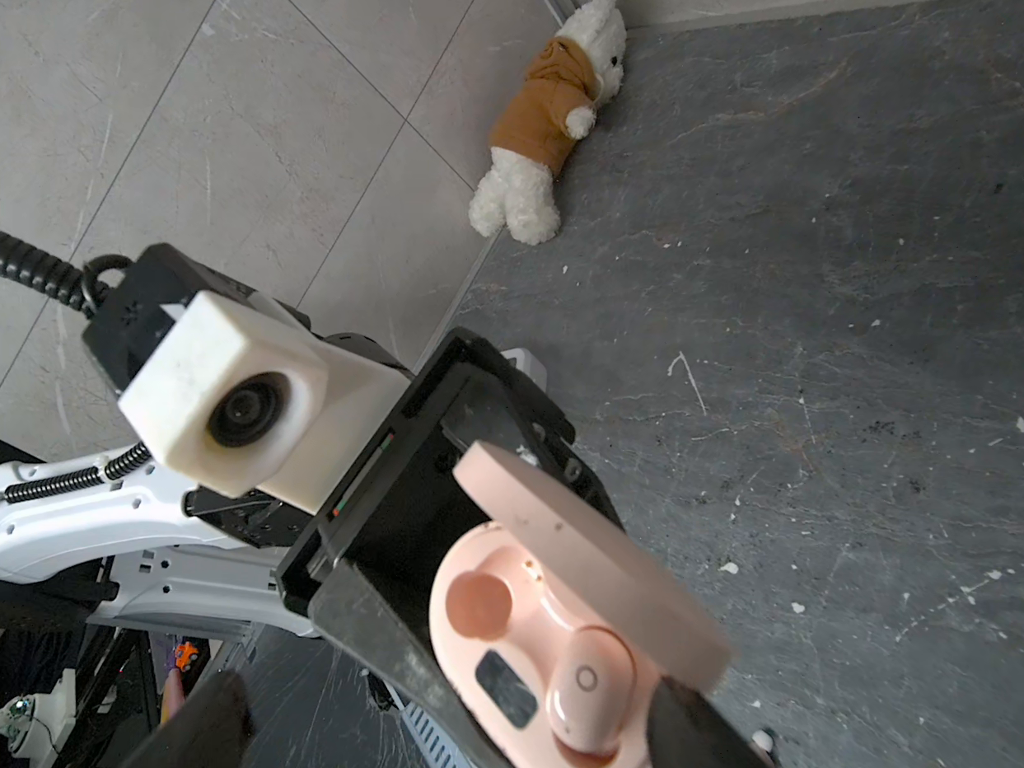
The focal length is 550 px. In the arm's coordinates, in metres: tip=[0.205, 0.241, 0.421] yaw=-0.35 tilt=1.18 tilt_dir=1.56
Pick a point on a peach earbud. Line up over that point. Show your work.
Peach earbud: at (592, 679)
Going straight down, the gripper lands at: (538, 713)
Error right in the image ≈ 0.013 m
Error up in the image ≈ 0.004 m
Image right, in the arm's axes = (cos(yaw), sin(yaw)) = (cos(-0.35), sin(-0.35)) = (0.939, -0.343)
Image up, in the arm's axes = (-sin(yaw), cos(yaw)) = (0.343, 0.939)
Move = error right · image right + error up · image up = 0.013 · (0.939, -0.343) + 0.004 · (0.343, 0.939) = (0.014, -0.001) m
New position = tip + move = (0.205, 0.241) + (0.014, -0.001) = (0.219, 0.240) m
Length of the move = √(0.014² + (-0.001)²) = 0.014 m
Already lined up (within 0.02 m)? 0.014 < 0.02, so yes
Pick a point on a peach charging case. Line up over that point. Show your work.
Peach charging case: at (510, 569)
Going straight down, the gripper lands at: (538, 713)
Error right in the image ≈ -0.005 m
Error up in the image ≈ 0.028 m
Image right, in the arm's axes = (cos(yaw), sin(yaw)) = (cos(-0.35), sin(-0.35)) = (0.939, -0.343)
Image up, in the arm's axes = (-sin(yaw), cos(yaw)) = (0.343, 0.939)
Move = error right · image right + error up · image up = -0.005 · (0.939, -0.343) + 0.028 · (0.343, 0.939) = (0.005, 0.028) m
New position = tip + move = (0.205, 0.241) + (0.005, 0.028) = (0.210, 0.269) m
Length of the move = √(0.005² + 0.028²) = 0.028 m
Already lined up (within 0.02 m)? 0.028 ≥ 0.02, so no
